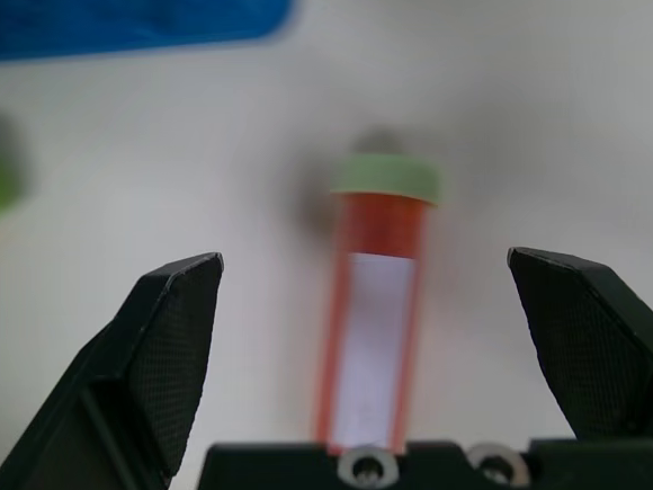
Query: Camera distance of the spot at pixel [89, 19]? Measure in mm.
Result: 161
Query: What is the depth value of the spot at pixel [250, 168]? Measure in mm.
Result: 158
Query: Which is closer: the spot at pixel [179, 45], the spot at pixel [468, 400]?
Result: spot at pixel [468, 400]
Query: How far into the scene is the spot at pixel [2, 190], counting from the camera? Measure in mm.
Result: 163
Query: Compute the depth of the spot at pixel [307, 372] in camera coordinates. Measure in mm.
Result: 148
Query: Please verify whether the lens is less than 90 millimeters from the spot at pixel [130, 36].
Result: No
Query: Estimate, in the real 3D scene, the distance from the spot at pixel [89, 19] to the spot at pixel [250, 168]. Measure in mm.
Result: 81
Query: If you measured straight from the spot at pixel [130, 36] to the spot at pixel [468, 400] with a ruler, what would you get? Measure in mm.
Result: 173
